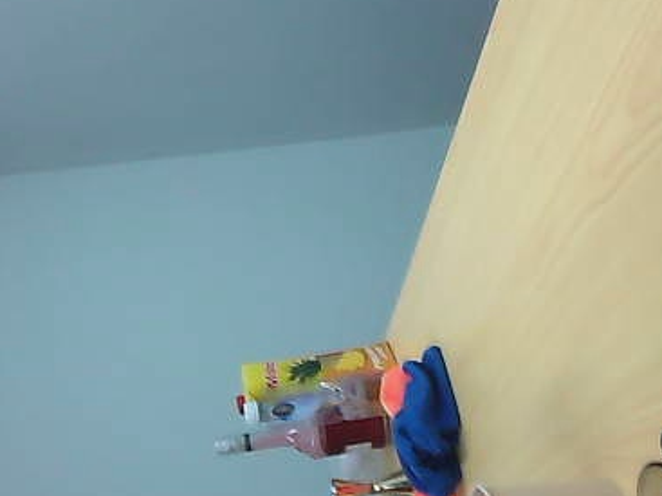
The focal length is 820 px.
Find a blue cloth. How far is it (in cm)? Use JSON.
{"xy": [428, 428], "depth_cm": 92.5}
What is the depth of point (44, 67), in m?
2.200
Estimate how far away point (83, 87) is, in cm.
231.0
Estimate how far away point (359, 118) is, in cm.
275.2
